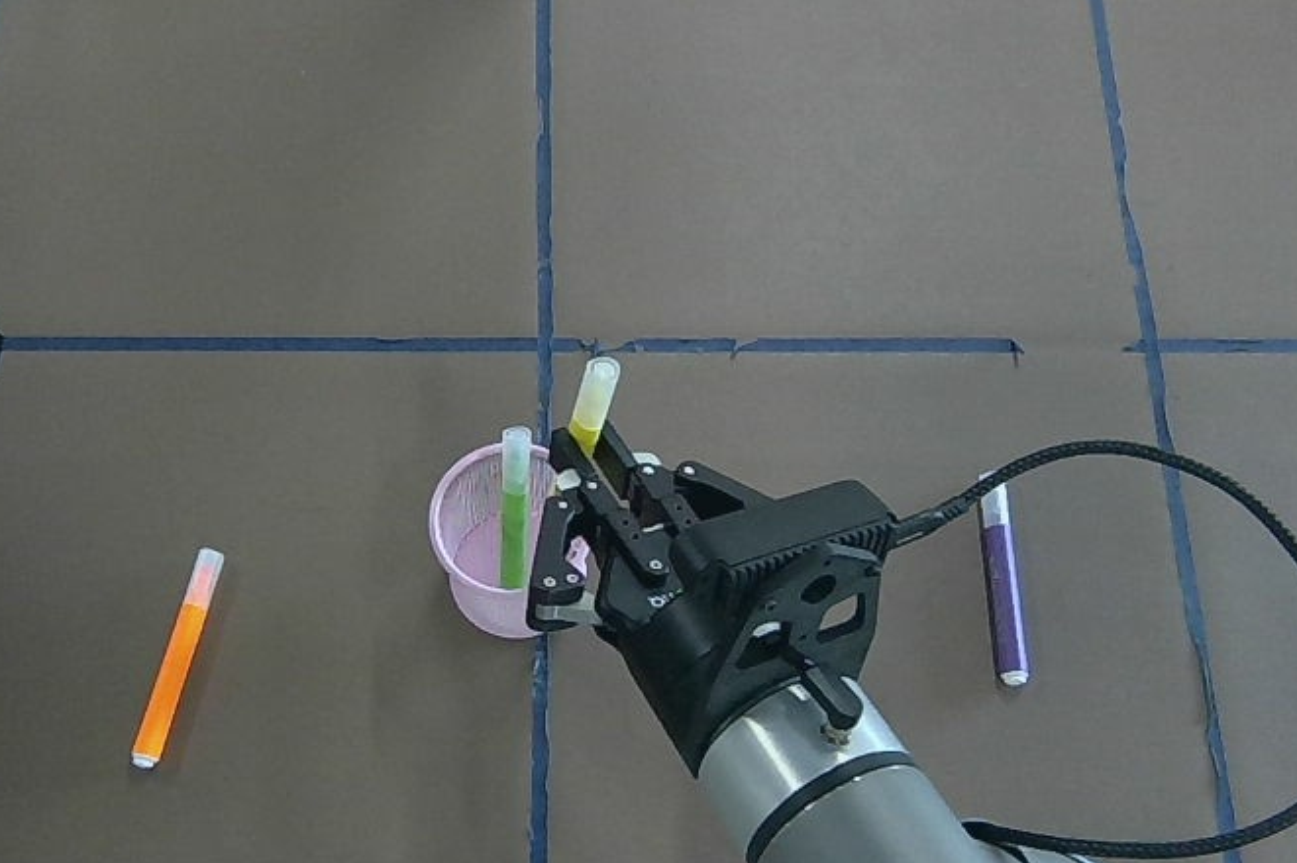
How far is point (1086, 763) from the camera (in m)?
0.80
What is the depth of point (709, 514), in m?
0.64
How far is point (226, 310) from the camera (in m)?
0.90
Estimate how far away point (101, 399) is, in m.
0.89
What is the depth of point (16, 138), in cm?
94.6
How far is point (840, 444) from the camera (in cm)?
87.8
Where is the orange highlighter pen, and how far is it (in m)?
(208, 561), 0.835 m
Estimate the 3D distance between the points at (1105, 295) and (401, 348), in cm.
46.9
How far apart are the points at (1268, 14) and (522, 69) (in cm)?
54.1
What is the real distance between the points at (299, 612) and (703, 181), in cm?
40.0
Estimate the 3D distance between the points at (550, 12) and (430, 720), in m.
0.52
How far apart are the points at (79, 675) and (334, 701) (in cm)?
15.4
